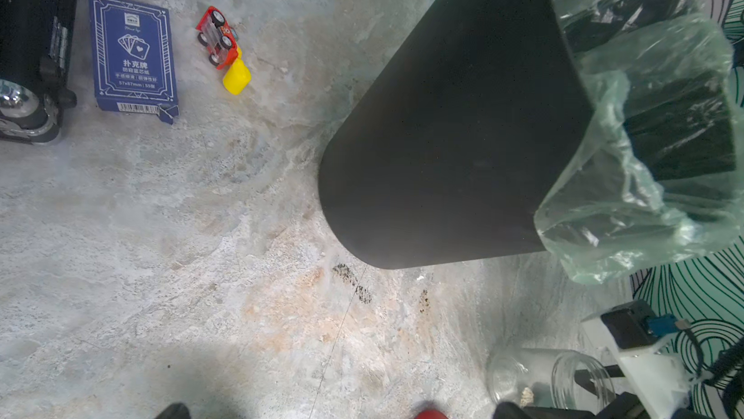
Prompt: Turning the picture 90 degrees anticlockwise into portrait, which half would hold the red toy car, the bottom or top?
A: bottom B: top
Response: A

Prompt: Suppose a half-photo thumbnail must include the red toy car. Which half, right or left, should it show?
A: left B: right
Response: A

